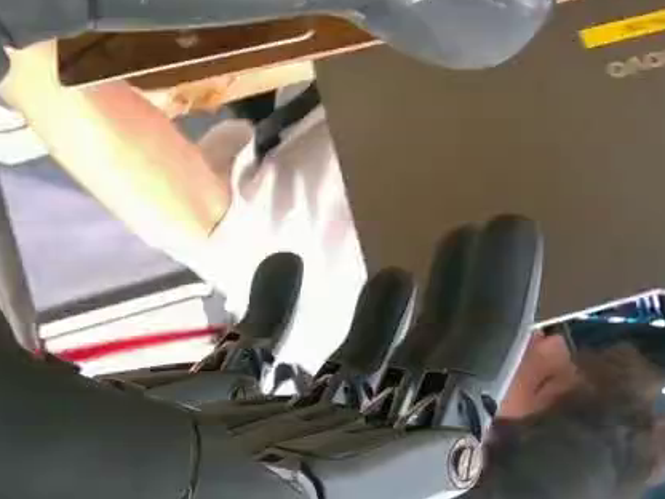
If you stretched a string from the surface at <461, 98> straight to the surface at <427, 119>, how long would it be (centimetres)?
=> 2.2 cm
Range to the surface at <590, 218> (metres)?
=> 0.327 m
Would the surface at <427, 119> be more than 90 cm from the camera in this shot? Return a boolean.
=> False
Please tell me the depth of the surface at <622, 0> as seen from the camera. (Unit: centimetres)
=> 37.5 cm
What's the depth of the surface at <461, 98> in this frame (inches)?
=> 14.4 in
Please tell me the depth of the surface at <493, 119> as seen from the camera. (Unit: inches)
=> 14.1 in
